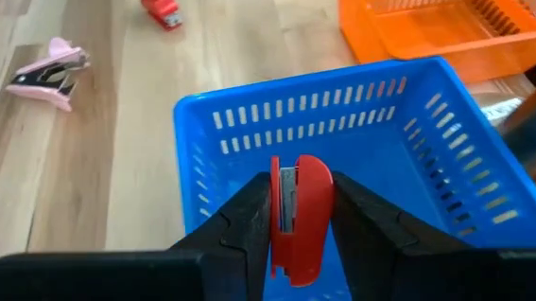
Operator: is the claw on the left of the blue basket at pixel (363, 113)? Reply YES or NO.
Robot: YES
Operator: relative to the blue basket at pixel (363, 113), is the red stapler at pixel (299, 208) down or up in the photo
Robot: Down
Operator: Imagine the robot picked up the blue basket at pixel (363, 113) and placed it at the red stapler at pixel (299, 208). Would it have moved the object closer to the camera or farther from the camera?
Robot: Closer
